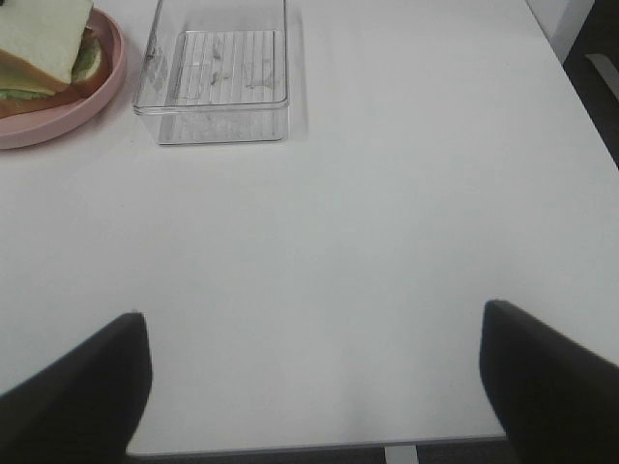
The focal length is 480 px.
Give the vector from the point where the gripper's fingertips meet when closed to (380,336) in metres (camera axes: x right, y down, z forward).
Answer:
(0.049, 0.054, 0.217)

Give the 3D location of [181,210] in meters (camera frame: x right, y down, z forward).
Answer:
(-0.107, -0.003, 0.403)

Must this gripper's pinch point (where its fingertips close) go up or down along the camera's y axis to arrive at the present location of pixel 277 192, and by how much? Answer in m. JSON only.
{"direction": "up", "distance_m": 0.049}

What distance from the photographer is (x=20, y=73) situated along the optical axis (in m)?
0.452

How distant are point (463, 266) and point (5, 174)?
396 millimetres

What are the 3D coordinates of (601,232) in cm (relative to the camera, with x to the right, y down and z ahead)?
(22.7, 1.4, 38.1)

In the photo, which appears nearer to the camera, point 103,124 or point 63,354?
point 63,354

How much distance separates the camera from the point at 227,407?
314 mm

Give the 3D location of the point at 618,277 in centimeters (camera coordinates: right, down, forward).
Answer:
(22.4, 4.6, 35.5)

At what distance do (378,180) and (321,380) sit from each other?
176 millimetres

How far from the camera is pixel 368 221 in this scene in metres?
0.392

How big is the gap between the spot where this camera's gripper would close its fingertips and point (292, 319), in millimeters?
230

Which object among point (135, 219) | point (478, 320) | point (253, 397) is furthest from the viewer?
point (135, 219)

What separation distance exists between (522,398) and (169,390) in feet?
0.885

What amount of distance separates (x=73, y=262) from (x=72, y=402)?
326 mm

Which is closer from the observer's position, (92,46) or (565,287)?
(565,287)

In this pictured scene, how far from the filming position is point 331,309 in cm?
35.0

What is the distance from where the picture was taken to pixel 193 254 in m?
0.378

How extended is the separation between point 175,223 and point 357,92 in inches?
8.64

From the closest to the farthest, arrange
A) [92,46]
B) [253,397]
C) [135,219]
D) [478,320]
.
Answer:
[253,397] < [478,320] < [135,219] < [92,46]

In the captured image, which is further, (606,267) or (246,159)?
(246,159)

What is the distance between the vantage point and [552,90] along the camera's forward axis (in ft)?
1.553

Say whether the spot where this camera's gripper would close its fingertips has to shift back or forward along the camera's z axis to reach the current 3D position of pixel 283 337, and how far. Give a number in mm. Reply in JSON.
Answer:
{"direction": "forward", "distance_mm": 218}

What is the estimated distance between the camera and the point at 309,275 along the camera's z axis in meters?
0.365

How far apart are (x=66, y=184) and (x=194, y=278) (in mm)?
155

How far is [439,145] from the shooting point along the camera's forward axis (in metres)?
0.437

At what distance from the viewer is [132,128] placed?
459 mm
